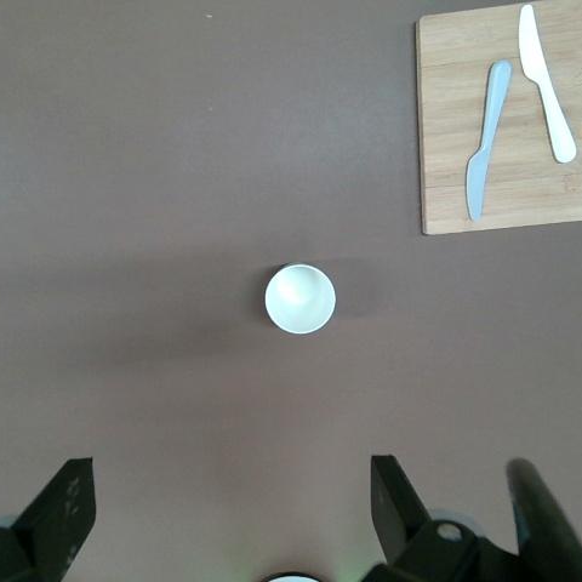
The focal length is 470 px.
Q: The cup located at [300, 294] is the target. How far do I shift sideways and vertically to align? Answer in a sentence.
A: Pointing the fingers straight at the cup located at [300, 294] calls for a shift of 2.3 inches right and 0.5 inches up.
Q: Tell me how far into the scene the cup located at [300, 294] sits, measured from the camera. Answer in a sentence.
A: The distance between the lens and the cup located at [300, 294] is 21.8 inches.
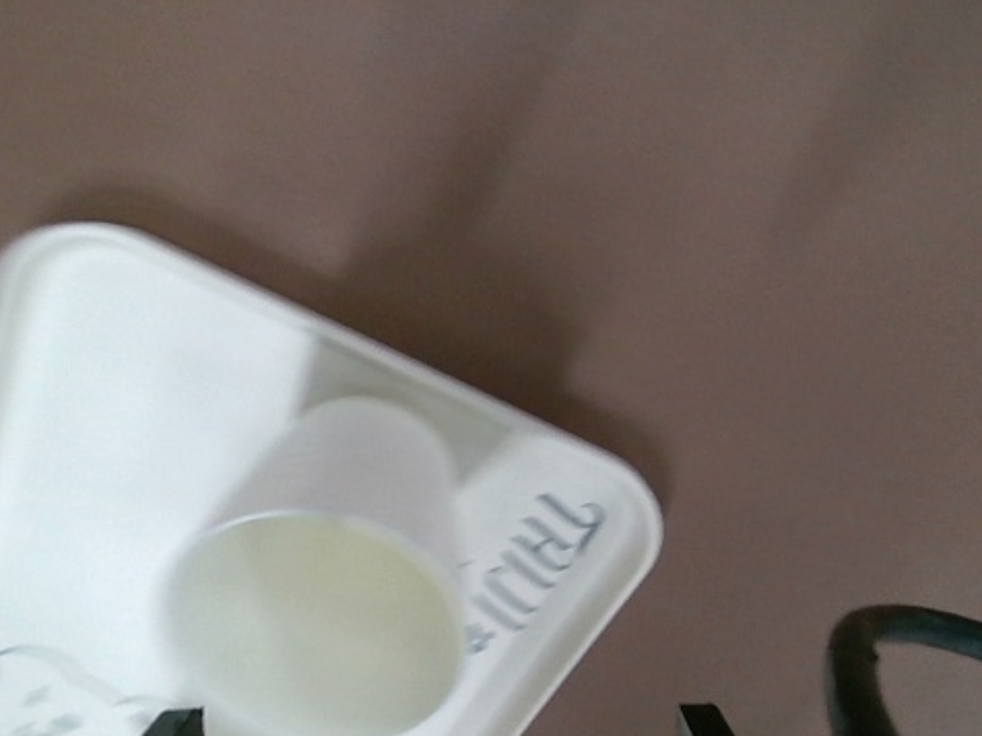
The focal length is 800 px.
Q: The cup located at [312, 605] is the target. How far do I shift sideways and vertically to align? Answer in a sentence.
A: Pointing the fingers straight at the cup located at [312, 605] calls for a shift of 1.5 inches left and 0.2 inches up.
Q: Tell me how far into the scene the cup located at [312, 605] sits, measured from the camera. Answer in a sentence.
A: The distance between the lens and the cup located at [312, 605] is 8.5 inches.
